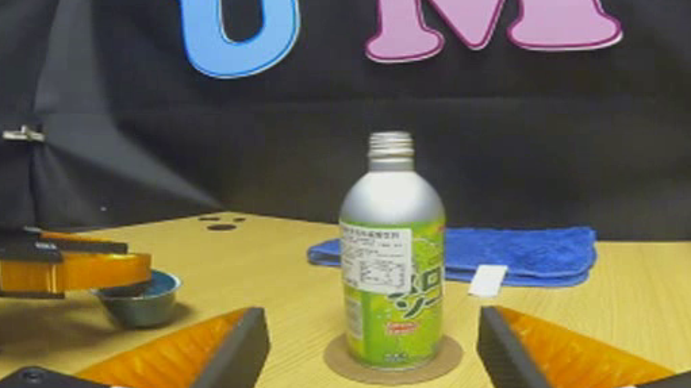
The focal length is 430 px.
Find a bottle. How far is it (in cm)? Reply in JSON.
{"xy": [394, 268], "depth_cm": 24.7}
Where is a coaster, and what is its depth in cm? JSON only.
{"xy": [394, 376], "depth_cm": 25.0}
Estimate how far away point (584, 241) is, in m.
0.507
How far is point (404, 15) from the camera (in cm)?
60.7
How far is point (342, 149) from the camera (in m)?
0.687
